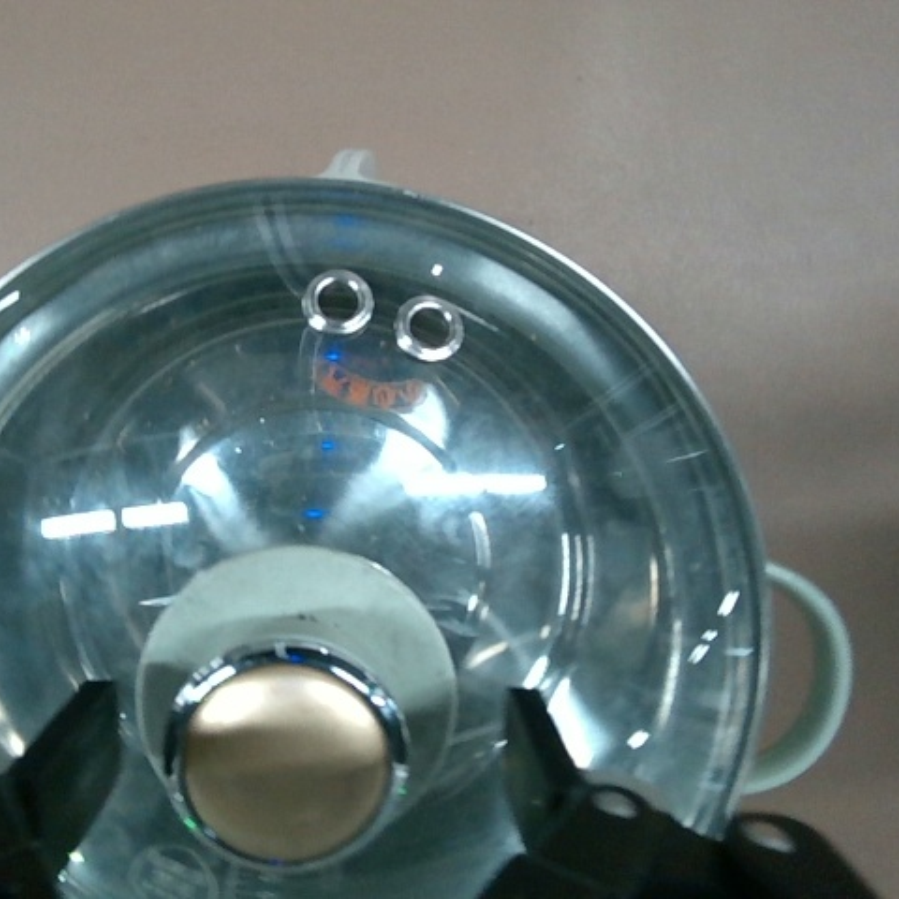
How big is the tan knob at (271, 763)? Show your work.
True size ≈ 3.6 cm
Endpoints: (182, 763), (390, 763)
Apparent size = 390 − 182 = 208 px
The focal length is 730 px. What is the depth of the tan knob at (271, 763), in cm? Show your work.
Depth = focal length × true size / apparent size = 730 × 3.6 / 208 = 12.6 cm
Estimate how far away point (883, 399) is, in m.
0.32
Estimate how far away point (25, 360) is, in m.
0.18
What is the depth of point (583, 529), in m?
0.18
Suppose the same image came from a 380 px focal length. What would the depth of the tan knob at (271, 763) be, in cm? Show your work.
Depth = focal length × true size / apparent size = 380 × 3.6 / 208 = 6.6 cm
